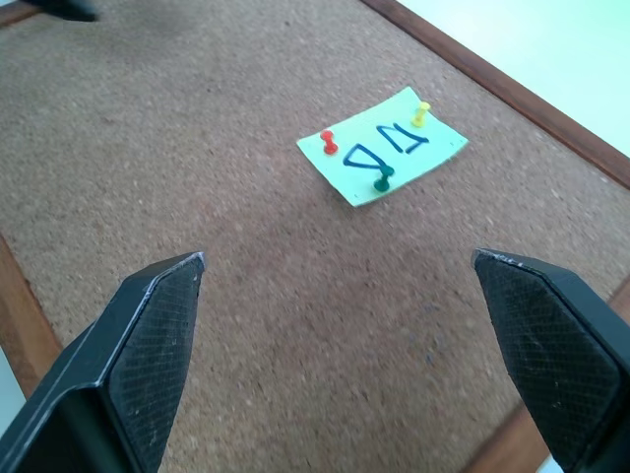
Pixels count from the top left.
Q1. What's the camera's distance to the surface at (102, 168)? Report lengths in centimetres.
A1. 20.8 centimetres

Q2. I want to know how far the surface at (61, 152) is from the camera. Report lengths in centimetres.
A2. 21.4 centimetres

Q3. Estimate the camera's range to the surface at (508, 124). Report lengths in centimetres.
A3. 22.7 centimetres

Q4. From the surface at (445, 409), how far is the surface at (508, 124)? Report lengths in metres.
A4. 0.166 metres

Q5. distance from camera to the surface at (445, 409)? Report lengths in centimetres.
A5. 15.5 centimetres

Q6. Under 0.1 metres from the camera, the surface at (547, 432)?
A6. Yes

